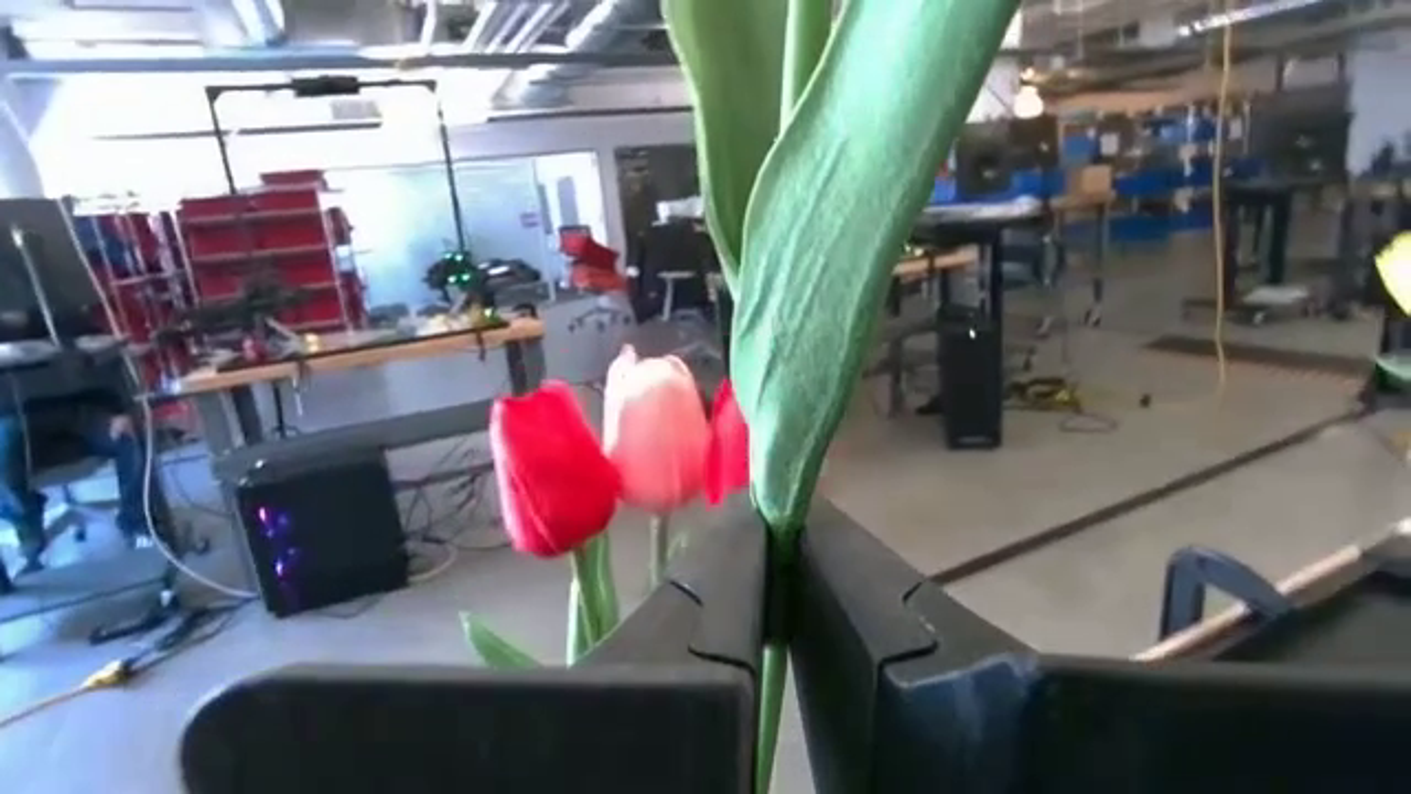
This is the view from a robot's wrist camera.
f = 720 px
(1) What is the length of the red tulip located at (556,475) at its widest or tallest, whichever is longer, in metres?
Solution: 0.044 m.
(2) Judging by the image, how wide do you think the red tulip located at (556,475) is, in metres?
Solution: 0.029 m.
(3) What is the depth value of the red tulip located at (556,475), in metres?
Solution: 0.191 m.
